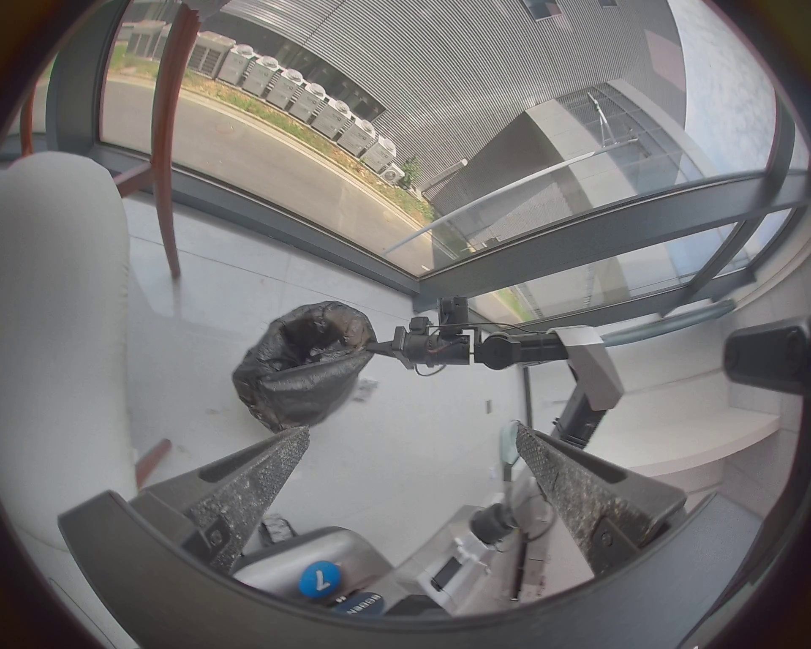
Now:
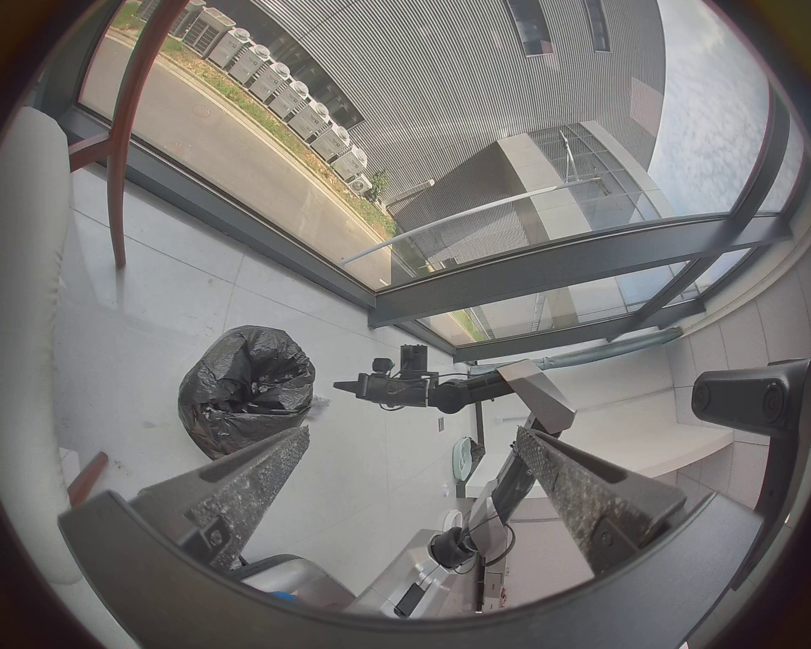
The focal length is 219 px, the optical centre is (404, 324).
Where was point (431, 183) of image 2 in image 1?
[464, 163]
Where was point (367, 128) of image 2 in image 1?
[391, 117]
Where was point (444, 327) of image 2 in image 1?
[490, 309]
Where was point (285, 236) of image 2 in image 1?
[326, 232]
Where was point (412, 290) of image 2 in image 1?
[454, 272]
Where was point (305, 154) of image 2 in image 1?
[334, 152]
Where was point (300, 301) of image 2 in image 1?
[346, 292]
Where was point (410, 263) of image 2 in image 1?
[451, 246]
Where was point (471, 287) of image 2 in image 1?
[514, 265]
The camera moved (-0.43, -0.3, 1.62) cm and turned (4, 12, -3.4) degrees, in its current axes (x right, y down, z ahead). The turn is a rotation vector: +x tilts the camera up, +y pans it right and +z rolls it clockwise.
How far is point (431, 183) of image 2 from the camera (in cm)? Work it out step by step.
In image 1: (464, 163)
Lens distortion: too large to triangulate
Estimated depth: about 52.8 cm
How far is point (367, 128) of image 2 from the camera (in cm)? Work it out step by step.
In image 1: (391, 117)
Lens distortion: too large to triangulate
Estimated depth: about 37.6 cm
